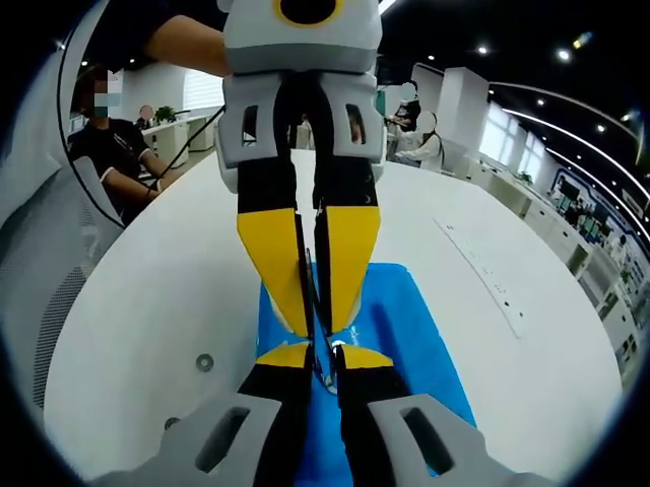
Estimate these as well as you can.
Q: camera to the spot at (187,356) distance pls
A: 13.2cm
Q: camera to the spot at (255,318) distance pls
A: 17.9cm
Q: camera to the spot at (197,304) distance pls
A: 17.5cm
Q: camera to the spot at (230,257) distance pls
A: 23.5cm
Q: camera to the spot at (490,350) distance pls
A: 16.9cm
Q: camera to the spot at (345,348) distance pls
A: 9.8cm
